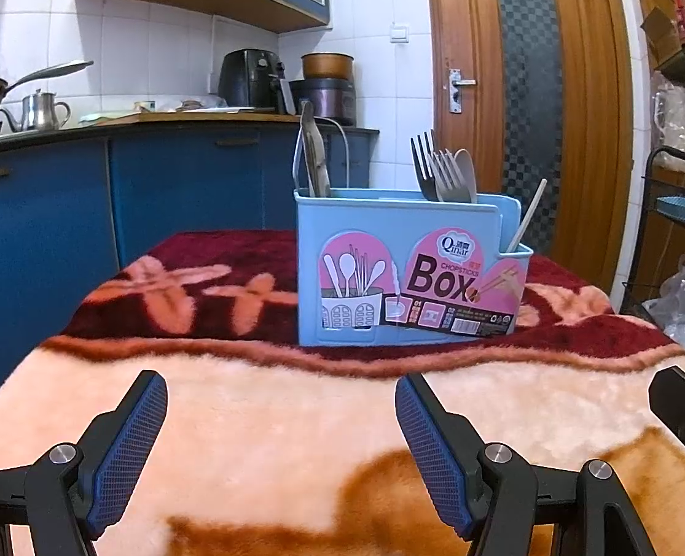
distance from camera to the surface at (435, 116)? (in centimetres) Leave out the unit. 143
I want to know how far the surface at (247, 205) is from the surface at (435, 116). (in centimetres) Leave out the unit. 92
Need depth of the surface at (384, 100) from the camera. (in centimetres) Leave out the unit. 155
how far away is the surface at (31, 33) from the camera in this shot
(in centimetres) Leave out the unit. 65
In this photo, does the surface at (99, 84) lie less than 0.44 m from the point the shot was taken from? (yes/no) No
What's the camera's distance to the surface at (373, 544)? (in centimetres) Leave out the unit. 13
